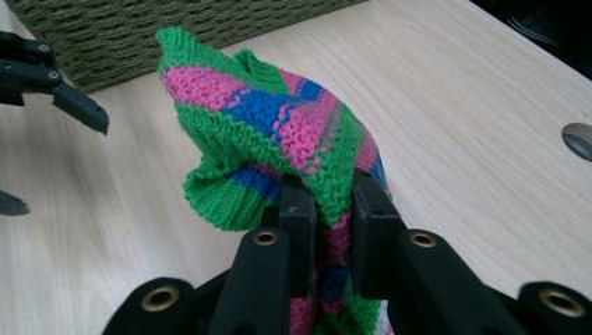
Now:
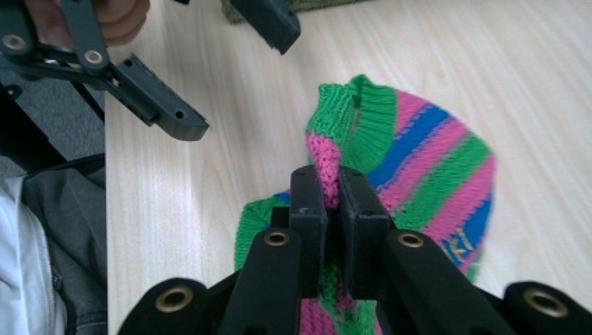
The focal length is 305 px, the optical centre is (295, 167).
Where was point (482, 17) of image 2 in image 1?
[282, 53]
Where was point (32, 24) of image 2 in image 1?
out of view
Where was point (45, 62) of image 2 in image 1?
moved
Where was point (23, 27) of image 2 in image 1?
out of view
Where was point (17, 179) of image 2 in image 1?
out of view
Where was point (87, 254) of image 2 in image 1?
out of view
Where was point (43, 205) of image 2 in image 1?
out of view
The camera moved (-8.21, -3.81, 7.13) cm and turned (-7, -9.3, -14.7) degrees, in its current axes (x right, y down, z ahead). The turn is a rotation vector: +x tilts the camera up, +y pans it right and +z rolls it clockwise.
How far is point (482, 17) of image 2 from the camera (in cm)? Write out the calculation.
In image 1: (282, 53)
Lens distortion: small
Without the rotation = (282, 53) rotated by (7, 9.3, 14.7) degrees = (368, 14)
Disparity in x = 368 − 482 = -114 px
Pixels from centre = 368 − 295 = 73 px
Depth = (focal length × move right − pixels from centre × move ahead) / disparity = (305 × (-8.21) − 73 × 7.13) / (-114) = (-2504.05 − 520.49) / (-114) = -3024.54 / (-114) = 26.5 cm
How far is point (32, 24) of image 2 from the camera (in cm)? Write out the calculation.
In image 1: out of view, so can't triangulate
Estimated depth ≈ 11.0 cm
